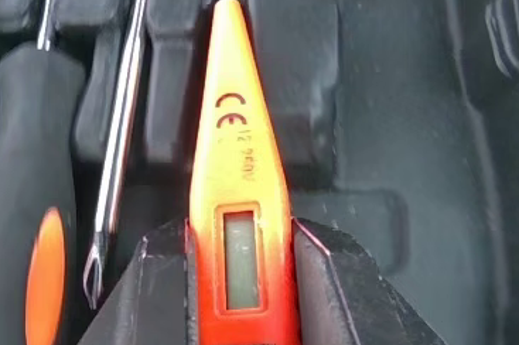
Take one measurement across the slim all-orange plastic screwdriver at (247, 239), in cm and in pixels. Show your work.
Physical size ≈ 1.6 cm
Opposite edges: (190, 241), (290, 238)
Apparent size = √((290 - 190)² + (241 - 238)²) = 100 px
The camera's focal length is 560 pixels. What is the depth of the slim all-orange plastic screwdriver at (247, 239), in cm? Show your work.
Depth = focal length × physical size / apparent size = 560 × 1.6 / 100 = 9.0 cm
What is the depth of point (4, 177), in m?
0.11
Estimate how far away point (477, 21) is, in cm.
12.3
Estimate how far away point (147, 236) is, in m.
0.09
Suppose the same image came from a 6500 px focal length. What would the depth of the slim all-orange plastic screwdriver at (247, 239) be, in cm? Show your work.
Depth = focal length × physical size / apparent size = 6500 × 1.6 / 100 = 104.0 cm
